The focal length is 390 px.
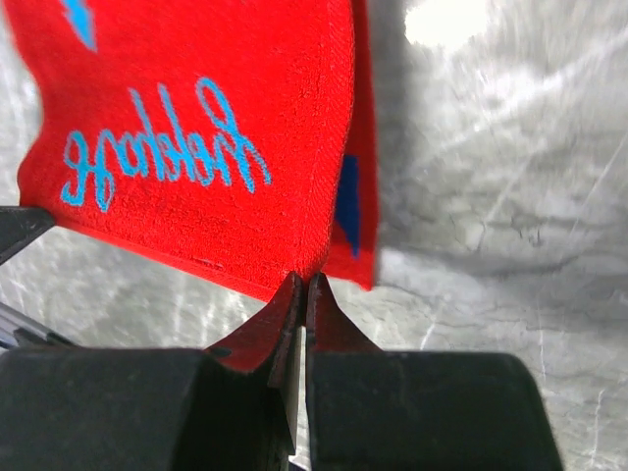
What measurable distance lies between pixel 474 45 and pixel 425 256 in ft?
0.26

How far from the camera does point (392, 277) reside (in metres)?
0.17

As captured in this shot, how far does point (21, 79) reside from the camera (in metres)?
0.29

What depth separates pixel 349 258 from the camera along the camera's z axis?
17.9cm

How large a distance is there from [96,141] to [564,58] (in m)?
0.25

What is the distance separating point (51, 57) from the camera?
246 millimetres

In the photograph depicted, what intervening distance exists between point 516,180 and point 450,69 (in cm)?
4.5

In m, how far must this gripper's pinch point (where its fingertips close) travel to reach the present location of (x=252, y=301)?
0.10

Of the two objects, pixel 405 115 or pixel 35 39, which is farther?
pixel 35 39

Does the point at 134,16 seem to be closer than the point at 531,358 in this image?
No

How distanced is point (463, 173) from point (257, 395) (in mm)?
119

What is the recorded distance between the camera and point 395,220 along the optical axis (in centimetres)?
16.4

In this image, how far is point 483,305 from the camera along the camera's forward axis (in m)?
0.16

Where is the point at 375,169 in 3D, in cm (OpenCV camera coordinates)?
(2.2, -2.7, 16.0)

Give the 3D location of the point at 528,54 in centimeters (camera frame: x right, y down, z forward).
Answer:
(6.4, -5.6, 11.9)

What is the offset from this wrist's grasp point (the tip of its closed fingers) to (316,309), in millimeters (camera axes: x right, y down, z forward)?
(4, 2, -47)

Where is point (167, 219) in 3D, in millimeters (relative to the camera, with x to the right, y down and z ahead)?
(-82, -7, 203)

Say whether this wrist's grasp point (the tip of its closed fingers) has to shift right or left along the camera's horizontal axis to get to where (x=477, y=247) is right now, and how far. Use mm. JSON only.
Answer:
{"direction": "right", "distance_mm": 66}

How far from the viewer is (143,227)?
21.3cm

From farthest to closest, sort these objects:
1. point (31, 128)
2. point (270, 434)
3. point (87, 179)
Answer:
point (31, 128) > point (87, 179) > point (270, 434)

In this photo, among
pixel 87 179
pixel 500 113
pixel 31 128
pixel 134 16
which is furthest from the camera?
pixel 31 128

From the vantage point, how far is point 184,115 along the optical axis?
7.63 inches

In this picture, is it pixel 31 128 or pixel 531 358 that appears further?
pixel 31 128

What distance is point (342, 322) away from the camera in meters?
0.09

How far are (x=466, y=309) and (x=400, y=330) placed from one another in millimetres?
35

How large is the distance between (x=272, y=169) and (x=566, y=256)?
0.12 meters

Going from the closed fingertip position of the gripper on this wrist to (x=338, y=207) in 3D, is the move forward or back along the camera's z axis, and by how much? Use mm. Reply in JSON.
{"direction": "forward", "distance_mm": 19}
